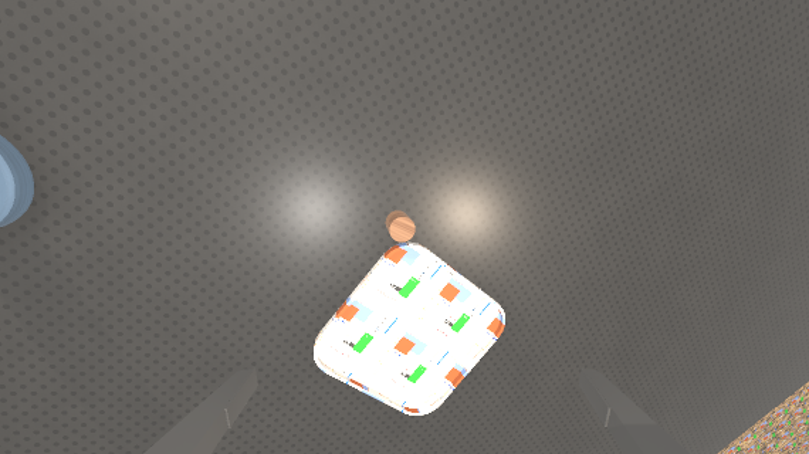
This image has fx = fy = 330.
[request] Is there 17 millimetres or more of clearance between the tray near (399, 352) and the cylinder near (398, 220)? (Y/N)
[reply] N
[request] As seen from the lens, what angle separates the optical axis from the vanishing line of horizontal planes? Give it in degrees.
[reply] approx. 72°
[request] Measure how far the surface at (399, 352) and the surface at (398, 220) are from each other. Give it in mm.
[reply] approx. 172 millimetres
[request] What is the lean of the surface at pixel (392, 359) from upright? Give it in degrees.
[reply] approx. 90°
